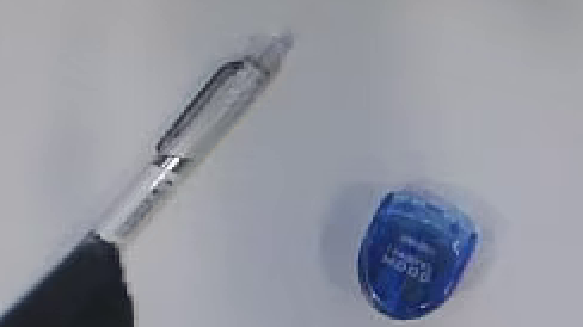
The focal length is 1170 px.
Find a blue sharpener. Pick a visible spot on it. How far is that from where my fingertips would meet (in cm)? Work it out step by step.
Where the fingertips would meet: at (398, 272), depth ≈ 12.1 cm
Blue sharpener: at (416, 254), depth ≈ 40.0 cm
Ahead = object depth - fingertip depth = 40.0 - 12.1 = 27.9 cm
Right of the fingertips ≈ 0.4 cm
Down from the fingertips ≈ 5.2 cm
Distance = sqrt(ahead^2 + right^2 + down^2) = sqrt(27.9^2 + 0.4^2 + 5.2^2) = 28.4 cm
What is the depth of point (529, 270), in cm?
41.3
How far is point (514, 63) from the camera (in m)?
0.426
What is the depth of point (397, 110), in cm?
42.8
